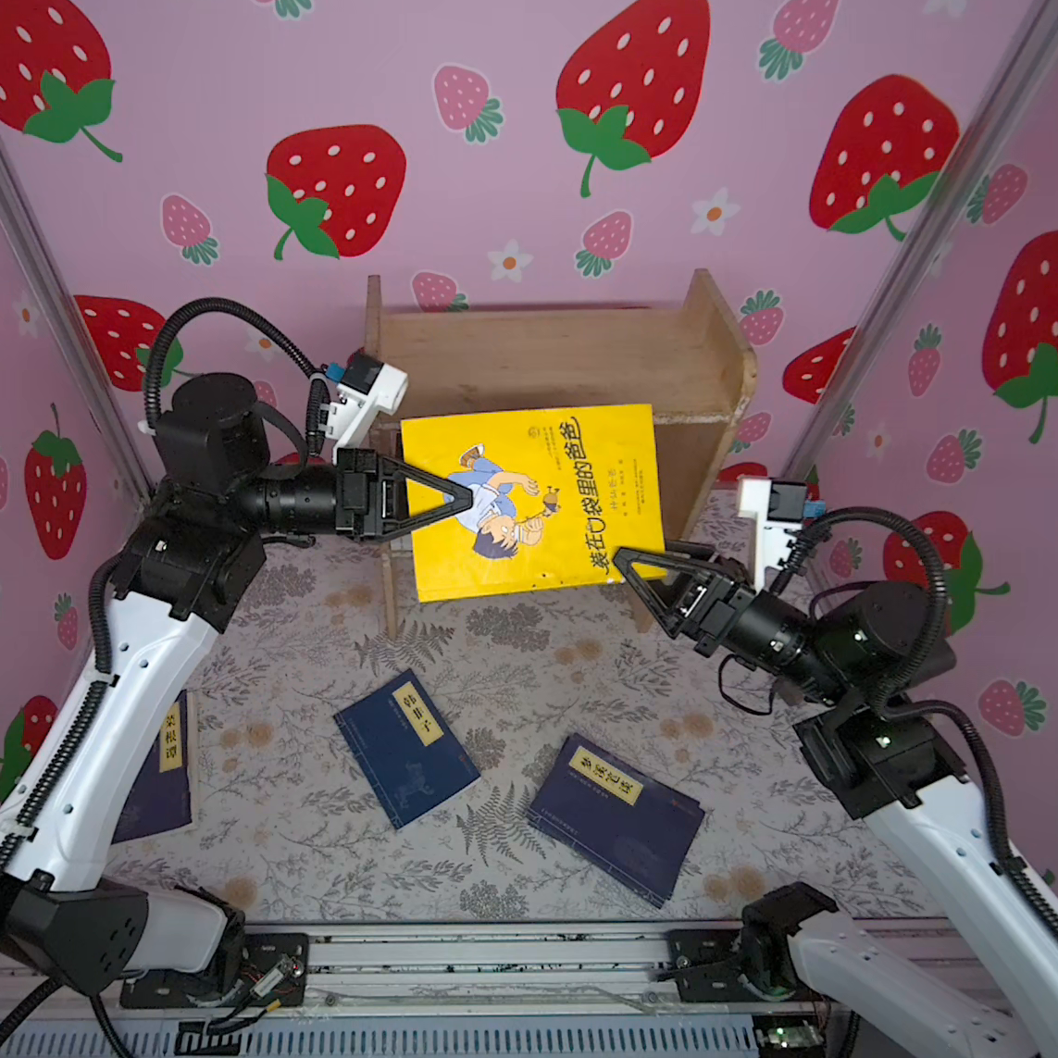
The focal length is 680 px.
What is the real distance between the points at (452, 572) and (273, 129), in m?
0.662
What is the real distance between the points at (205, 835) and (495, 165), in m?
0.928
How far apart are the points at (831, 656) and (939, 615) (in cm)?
9.3
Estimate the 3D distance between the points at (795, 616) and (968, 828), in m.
0.173
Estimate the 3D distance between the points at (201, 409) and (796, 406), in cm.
105.7
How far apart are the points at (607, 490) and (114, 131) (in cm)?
75.6
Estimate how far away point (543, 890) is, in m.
0.811
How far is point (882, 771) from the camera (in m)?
0.479
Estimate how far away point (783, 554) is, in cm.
53.8
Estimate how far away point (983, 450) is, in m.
0.834
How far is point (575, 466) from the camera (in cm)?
54.8
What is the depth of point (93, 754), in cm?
41.5
